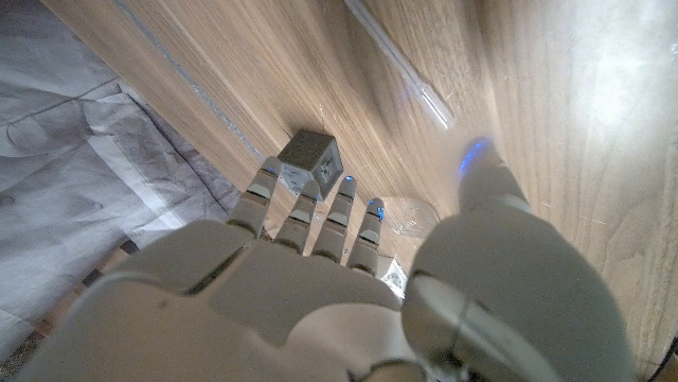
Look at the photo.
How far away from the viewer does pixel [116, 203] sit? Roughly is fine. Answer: 482 millimetres
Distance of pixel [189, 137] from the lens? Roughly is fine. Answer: 539 millimetres
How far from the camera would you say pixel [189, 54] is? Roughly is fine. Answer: 305 millimetres
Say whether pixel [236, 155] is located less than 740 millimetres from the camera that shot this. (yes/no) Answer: yes
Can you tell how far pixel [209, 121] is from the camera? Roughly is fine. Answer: 421 millimetres
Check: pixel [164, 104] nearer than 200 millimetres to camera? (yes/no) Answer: no
